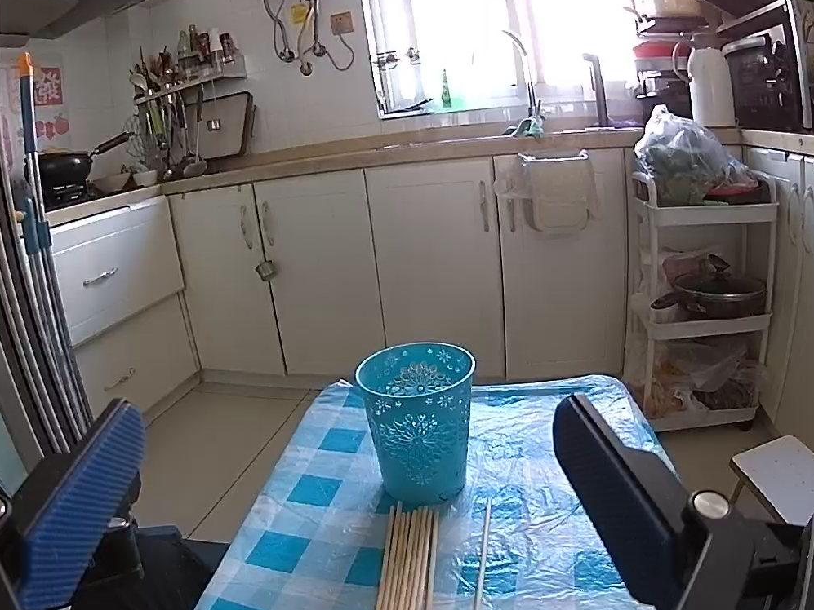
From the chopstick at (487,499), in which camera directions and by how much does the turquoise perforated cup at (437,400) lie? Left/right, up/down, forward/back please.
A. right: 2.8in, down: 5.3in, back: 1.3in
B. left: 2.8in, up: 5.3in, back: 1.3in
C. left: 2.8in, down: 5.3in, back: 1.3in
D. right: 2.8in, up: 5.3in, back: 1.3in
B. left: 2.8in, up: 5.3in, back: 1.3in
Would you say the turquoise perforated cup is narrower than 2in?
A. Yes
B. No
B. No
